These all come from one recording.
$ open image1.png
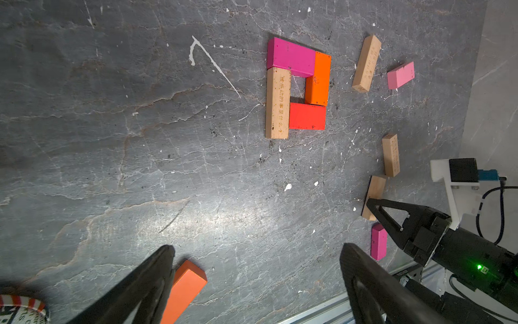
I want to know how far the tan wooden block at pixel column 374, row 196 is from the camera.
33.1 cm

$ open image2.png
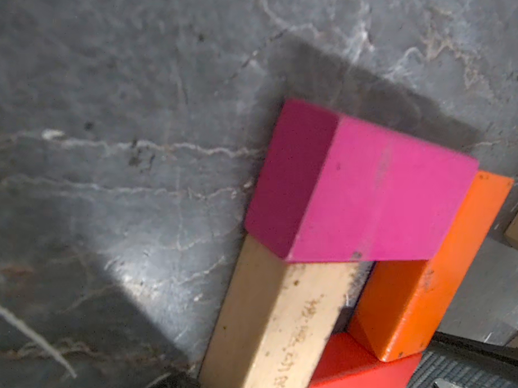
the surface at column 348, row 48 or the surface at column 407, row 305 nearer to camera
the surface at column 348, row 48

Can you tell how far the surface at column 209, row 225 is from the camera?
8.0 cm

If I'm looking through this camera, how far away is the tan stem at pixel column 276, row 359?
8.7 cm

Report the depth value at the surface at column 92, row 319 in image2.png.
6.9 cm

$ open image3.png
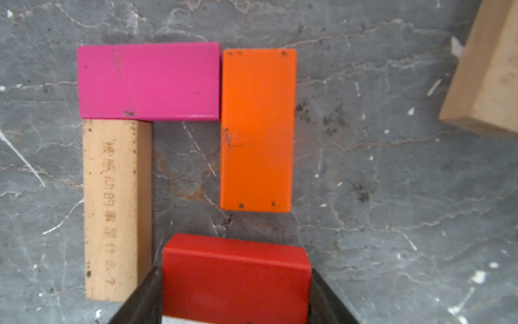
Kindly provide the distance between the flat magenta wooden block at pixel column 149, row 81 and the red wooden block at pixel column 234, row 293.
8.6 cm

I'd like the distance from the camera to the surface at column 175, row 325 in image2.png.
8.5 cm

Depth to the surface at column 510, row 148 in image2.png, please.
16.1 cm

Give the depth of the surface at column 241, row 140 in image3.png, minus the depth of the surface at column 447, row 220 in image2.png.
-2.6 cm

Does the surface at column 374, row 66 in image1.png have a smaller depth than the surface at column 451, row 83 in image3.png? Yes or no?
no

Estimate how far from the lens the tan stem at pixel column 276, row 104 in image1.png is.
20.9 cm

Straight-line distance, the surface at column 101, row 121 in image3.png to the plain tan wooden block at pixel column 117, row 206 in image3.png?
3.4 cm

